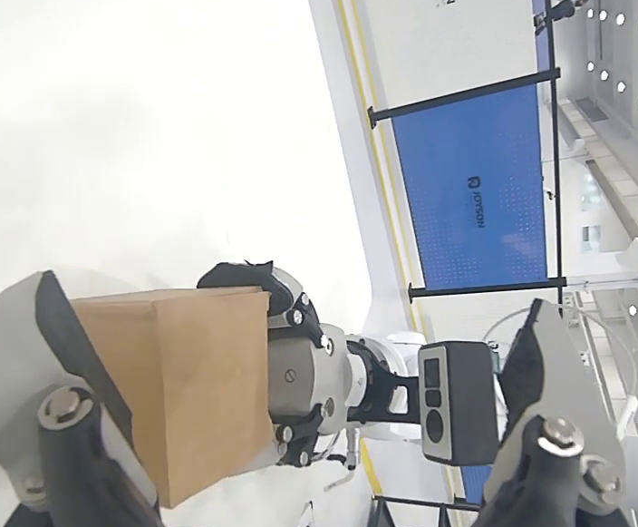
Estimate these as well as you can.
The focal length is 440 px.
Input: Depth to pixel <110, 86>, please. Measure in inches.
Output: 9.8in
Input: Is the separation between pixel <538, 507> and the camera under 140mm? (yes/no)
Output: yes
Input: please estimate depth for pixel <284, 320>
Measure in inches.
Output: 10.4in
